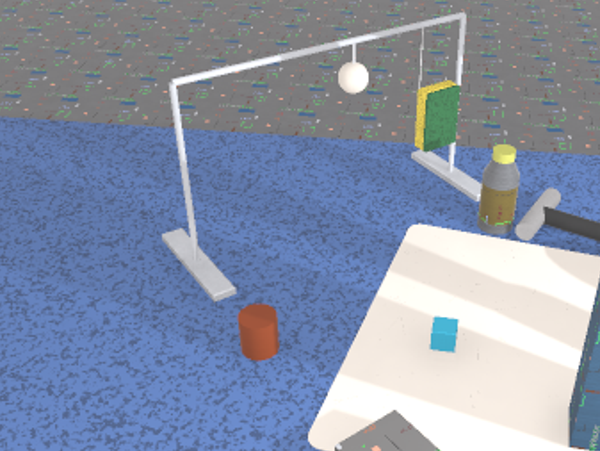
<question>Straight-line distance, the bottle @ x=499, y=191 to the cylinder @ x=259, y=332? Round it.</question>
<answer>About 39cm.</answer>
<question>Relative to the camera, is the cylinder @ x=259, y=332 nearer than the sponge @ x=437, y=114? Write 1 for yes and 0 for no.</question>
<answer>1</answer>
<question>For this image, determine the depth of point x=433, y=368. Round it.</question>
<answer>About 86cm.</answer>
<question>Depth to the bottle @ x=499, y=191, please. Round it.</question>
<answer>About 104cm.</answer>
